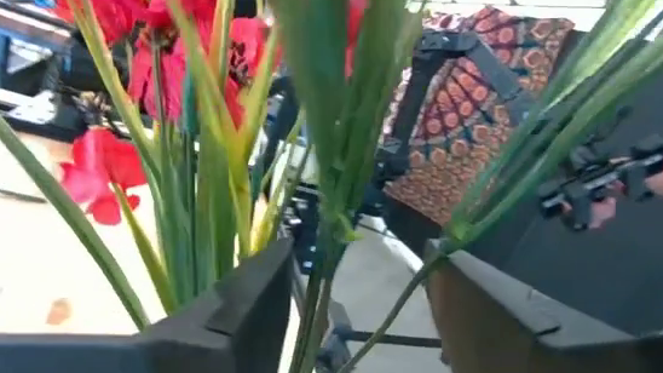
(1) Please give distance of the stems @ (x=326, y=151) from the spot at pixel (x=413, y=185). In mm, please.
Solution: approx. 2698 millimetres
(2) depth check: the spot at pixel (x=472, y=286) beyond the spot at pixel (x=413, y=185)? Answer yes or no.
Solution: no
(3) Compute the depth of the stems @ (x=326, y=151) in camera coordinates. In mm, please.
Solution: approx. 97 millimetres
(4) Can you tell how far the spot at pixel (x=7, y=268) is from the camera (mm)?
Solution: approx. 384 millimetres
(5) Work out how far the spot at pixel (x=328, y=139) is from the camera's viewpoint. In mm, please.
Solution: approx. 97 millimetres
